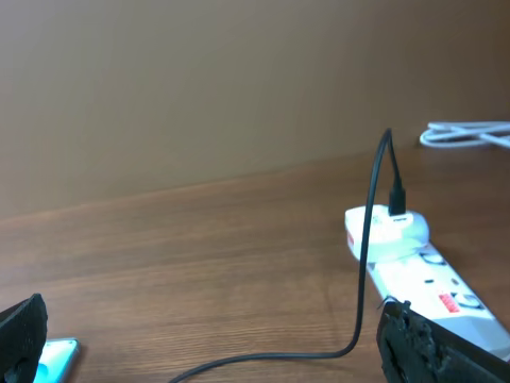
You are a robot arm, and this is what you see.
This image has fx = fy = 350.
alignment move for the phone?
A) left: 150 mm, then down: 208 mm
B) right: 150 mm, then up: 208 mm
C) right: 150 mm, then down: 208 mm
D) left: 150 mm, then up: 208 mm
A)
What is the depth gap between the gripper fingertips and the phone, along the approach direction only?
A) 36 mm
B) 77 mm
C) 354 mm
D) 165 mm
D)
